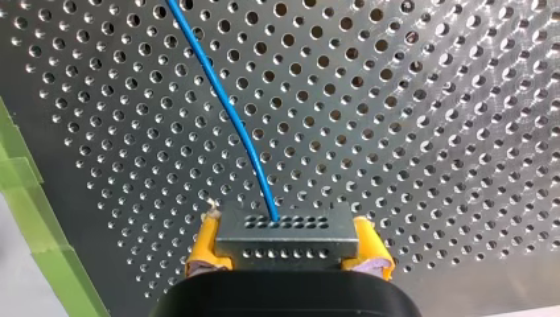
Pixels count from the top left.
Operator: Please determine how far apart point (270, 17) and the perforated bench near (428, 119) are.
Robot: That's roughly 0.134 meters.
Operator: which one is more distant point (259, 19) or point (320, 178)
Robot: Point (320, 178), it's more distant.
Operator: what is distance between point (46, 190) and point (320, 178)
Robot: Best guess: 0.233 meters.
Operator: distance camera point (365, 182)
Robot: Point (365, 182) sits about 0.315 meters away.
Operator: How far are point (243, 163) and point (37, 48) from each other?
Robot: Looks like 0.172 meters.
